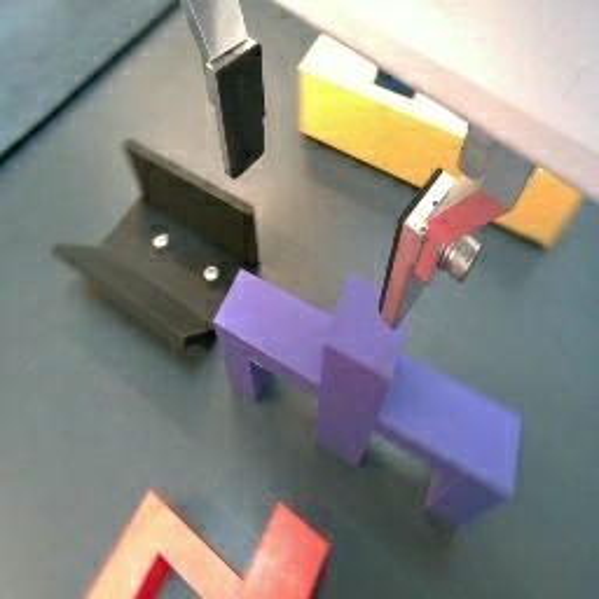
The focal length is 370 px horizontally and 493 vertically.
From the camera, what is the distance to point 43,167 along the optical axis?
34.8 centimetres

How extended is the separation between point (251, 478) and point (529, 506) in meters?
0.170

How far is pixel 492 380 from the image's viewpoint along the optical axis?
0.831ft

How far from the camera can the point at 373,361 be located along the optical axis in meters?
0.150

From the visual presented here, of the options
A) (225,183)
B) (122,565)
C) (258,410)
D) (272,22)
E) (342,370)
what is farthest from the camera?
(272,22)

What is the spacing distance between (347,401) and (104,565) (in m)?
0.160

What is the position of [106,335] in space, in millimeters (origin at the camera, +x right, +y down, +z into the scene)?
(-139, 21, 271)

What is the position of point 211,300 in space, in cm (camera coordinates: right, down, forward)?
(-6.1, 0.1, 27.5)

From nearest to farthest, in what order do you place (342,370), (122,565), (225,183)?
(342,370) → (122,565) → (225,183)

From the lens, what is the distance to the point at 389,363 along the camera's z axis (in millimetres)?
150

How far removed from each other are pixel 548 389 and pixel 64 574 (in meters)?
0.319

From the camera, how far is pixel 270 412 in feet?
0.806

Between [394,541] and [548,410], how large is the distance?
12.8 centimetres

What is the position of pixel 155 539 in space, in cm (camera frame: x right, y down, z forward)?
(-7.1, 9.3, 18.7)

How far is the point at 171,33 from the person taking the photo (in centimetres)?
44.3

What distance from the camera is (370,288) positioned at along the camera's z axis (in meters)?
0.165

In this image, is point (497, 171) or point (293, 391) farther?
point (293, 391)

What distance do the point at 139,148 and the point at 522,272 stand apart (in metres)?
0.313

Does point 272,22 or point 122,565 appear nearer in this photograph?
point 122,565

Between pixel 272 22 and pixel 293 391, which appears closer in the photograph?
pixel 293 391

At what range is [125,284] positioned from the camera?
257mm

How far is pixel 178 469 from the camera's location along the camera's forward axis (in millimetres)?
231

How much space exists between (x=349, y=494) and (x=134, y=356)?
0.166 m
